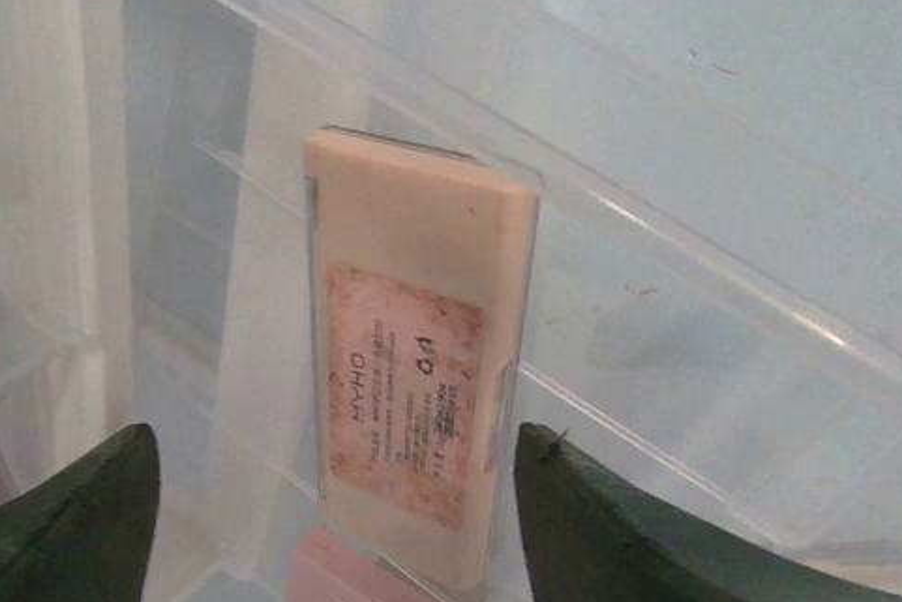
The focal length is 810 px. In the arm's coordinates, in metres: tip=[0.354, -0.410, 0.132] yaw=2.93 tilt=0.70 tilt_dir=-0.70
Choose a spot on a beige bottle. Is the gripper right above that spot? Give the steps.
Beige bottle: at (420, 212)
Spot straight below the gripper: (424, 364)
Error right in the picture ≈ -0.003 m
Error up in the picture ≈ 0.033 m
Picture right, in the arm's axes = (cos(yaw), sin(yaw)) = (cos(2.93), sin(2.93)) = (-0.978, 0.210)
Picture up, in the arm's axes = (-sin(yaw), cos(yaw)) = (-0.210, -0.978)
Move = error right × picture right + error up × picture up = -0.003 × (-0.978, 0.210) + 0.033 × (-0.210, -0.978) = (-0.004, -0.033) m
Goal = tip + move = (0.354, -0.410) + (-0.004, -0.033) = (0.350, -0.443) m
Length of the move = √((-0.004)² + (-0.033)²) = 0.033 m
Lined up (within 0.02 m)? 0.033 ≥ 0.02, so no
